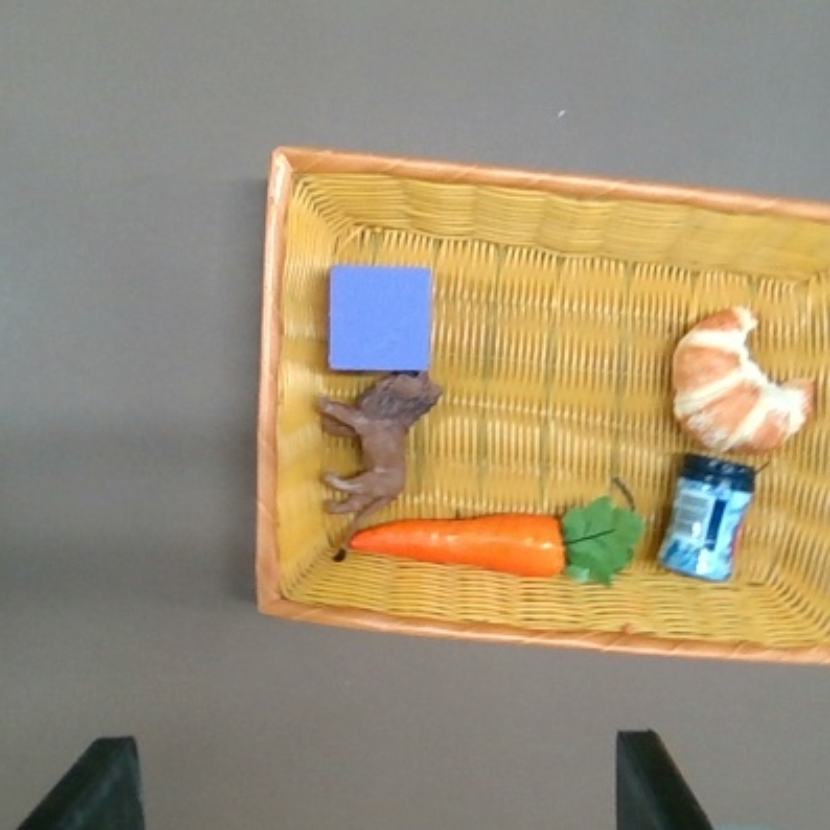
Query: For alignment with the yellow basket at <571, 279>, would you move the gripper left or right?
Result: Right.
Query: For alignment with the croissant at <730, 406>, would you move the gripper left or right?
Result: Right.
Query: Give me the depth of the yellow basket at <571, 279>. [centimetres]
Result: 54.5 cm.
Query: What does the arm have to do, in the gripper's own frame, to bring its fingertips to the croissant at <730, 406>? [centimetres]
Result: Right: 20.2 cm, up: 4.7 cm and forward: 35.6 cm.
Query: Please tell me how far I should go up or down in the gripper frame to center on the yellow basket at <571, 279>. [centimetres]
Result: Up: 13.0 cm.
